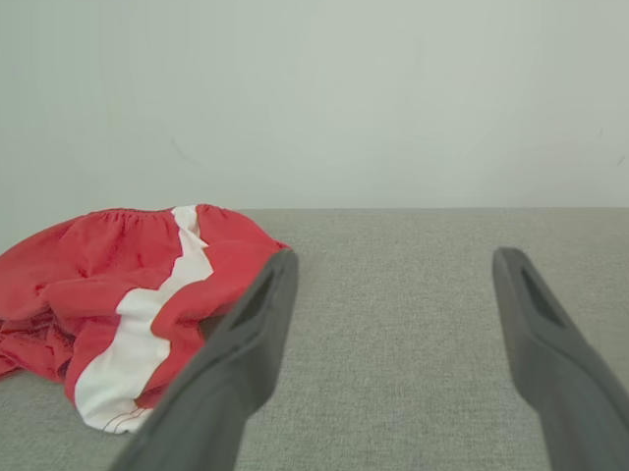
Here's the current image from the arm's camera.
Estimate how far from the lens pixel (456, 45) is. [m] 0.559 m
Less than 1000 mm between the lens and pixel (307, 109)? yes
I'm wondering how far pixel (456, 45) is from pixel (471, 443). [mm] 482 mm
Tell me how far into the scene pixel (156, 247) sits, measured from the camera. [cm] 40.8 cm
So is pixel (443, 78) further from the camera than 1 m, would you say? no
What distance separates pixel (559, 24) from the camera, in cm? 52.5 cm
